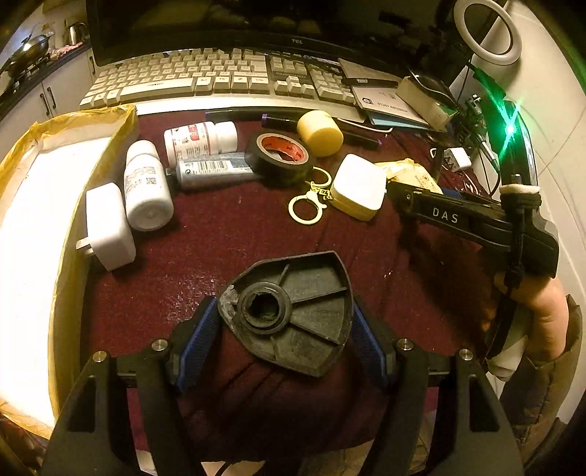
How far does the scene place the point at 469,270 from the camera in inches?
7.22

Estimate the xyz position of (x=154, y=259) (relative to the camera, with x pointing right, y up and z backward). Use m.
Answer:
(-0.086, -0.013, -0.134)

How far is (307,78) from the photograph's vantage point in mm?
273

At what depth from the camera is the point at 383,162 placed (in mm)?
237

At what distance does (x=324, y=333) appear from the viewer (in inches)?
3.93

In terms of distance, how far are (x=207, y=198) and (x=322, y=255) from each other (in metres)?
0.103

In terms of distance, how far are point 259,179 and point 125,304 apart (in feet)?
0.460

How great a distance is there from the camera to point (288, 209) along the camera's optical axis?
173 mm

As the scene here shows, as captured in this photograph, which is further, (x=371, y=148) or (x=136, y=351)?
(x=371, y=148)

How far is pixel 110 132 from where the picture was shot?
171 mm

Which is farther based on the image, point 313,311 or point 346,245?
point 346,245

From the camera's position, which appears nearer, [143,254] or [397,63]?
[143,254]

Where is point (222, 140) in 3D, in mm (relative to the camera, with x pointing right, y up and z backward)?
(-49, 83, -167)

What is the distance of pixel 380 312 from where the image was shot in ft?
0.474

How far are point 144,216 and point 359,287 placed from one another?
6.04 inches

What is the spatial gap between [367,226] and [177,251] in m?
0.148

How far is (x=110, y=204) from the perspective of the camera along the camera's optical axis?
106 millimetres
